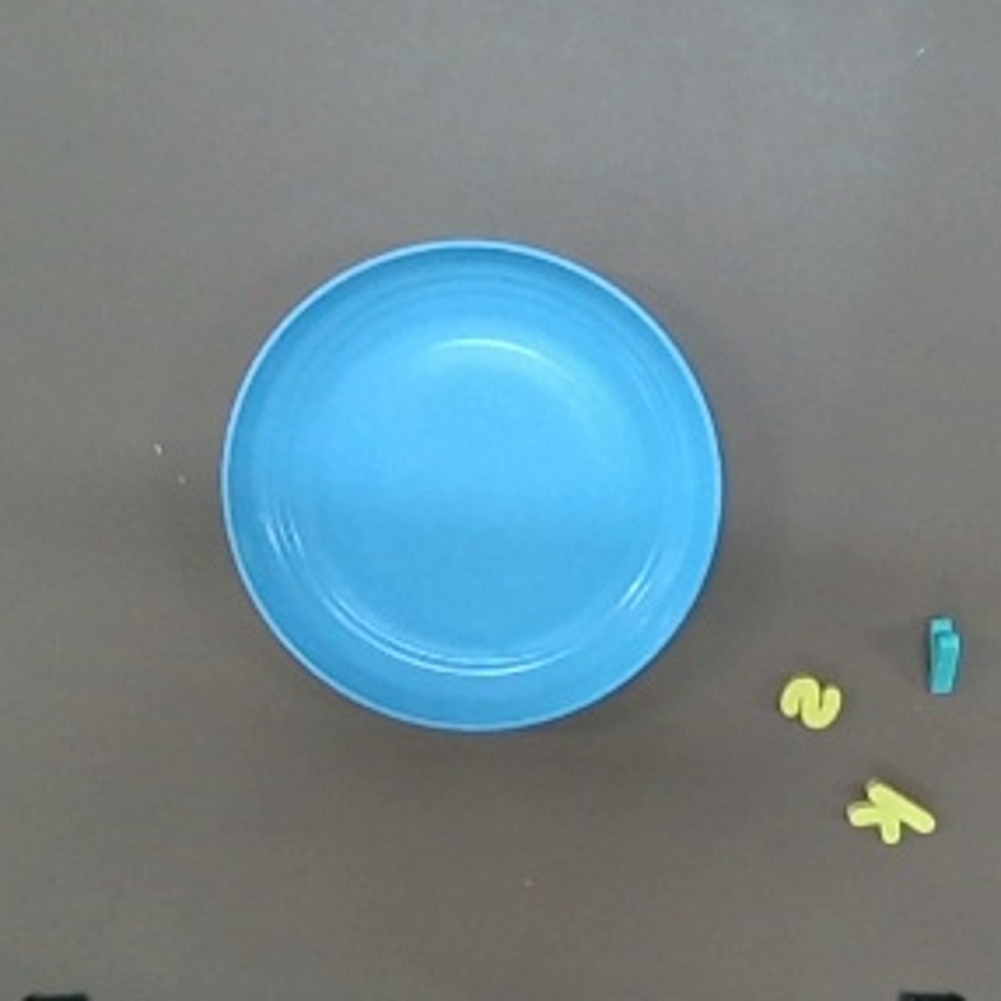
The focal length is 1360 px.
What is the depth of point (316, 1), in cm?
53.2
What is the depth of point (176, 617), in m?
0.578
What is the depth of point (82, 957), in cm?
60.8
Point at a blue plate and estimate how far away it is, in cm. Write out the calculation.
Position in the image: (470, 446)
Edges: (225, 486), (719, 486)
Apparent size = 719 - 225 = 494 px
True size: about 19.7 cm
Depth = focal length * true size / apparent size = 1360 * 19.7 / 494 = 54.2 cm
